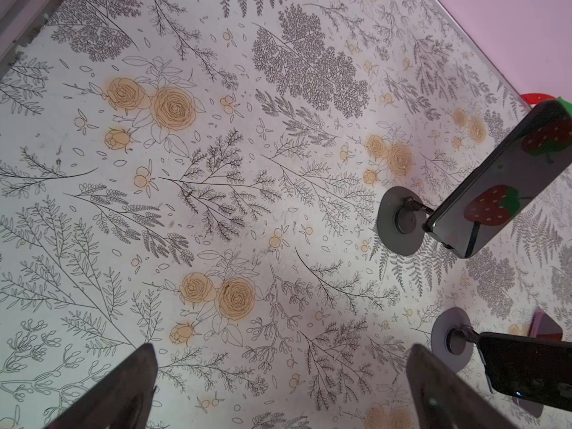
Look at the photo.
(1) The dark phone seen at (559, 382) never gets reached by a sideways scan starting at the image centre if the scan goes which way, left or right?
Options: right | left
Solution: left
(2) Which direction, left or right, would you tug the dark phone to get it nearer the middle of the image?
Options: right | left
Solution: left
